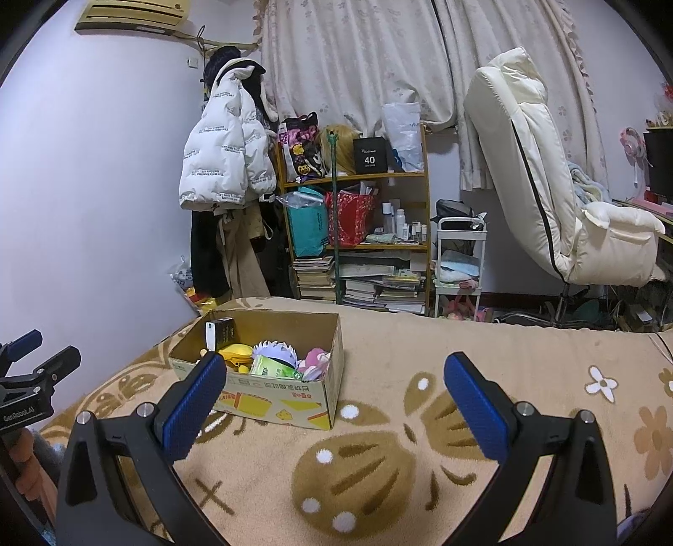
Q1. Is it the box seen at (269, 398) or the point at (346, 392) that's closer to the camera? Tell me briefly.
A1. The box seen at (269, 398).

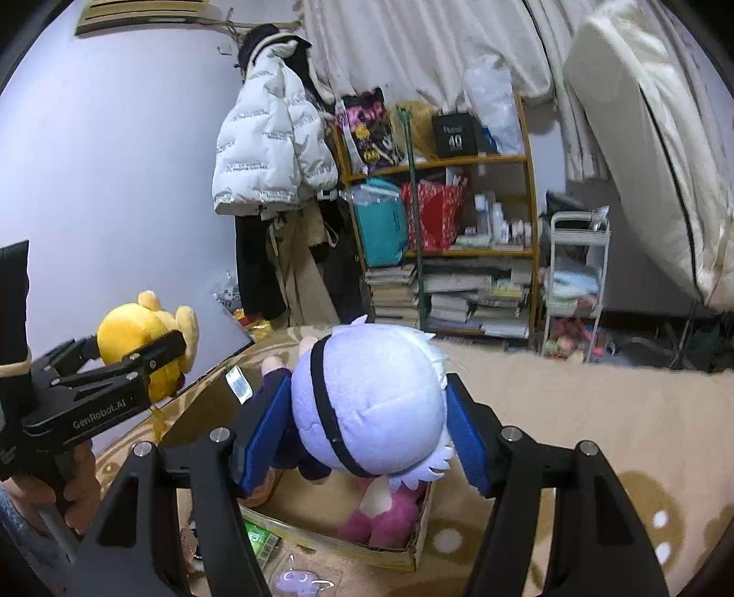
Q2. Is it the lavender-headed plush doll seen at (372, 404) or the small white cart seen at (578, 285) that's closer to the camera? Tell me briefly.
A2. The lavender-headed plush doll.

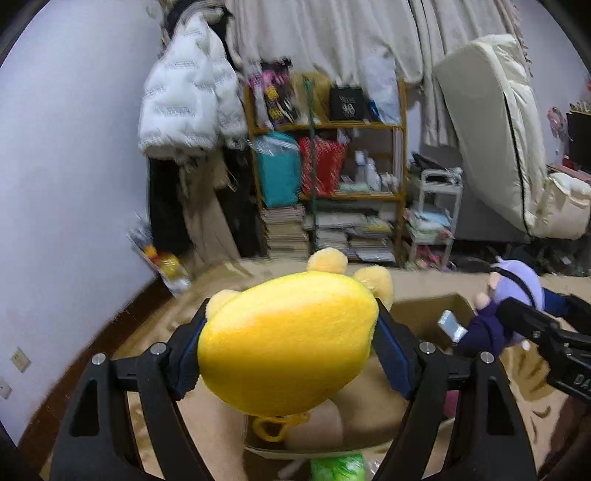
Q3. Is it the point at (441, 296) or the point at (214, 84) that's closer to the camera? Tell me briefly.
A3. The point at (441, 296).

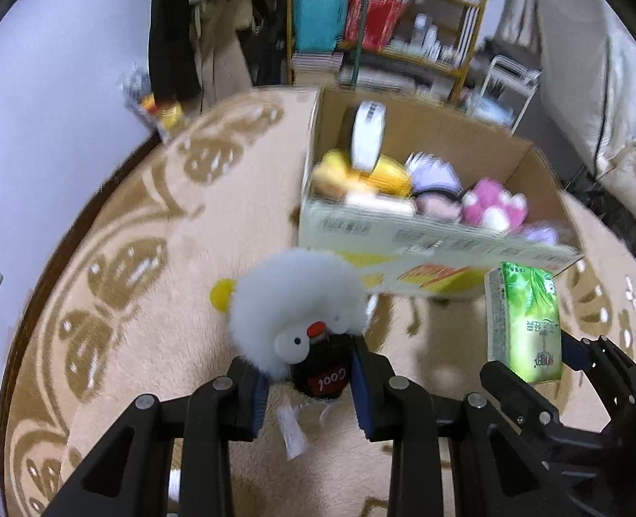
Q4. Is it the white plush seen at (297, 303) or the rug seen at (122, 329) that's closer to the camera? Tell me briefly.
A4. The white plush.

